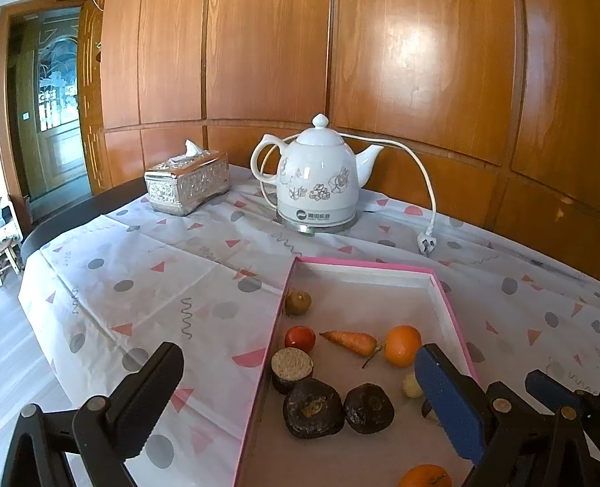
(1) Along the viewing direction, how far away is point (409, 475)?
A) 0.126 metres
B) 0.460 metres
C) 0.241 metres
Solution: A)
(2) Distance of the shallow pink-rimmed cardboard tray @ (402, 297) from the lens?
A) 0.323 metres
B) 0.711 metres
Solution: A)
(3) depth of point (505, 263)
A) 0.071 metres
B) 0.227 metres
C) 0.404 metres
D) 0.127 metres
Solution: C)
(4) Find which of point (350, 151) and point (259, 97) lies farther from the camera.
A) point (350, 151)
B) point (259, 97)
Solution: B)
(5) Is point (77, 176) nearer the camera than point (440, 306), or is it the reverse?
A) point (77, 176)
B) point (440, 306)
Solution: B)
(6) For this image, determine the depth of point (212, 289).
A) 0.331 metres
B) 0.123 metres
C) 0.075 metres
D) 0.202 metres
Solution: A)
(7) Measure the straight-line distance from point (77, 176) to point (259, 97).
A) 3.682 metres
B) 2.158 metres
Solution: A)
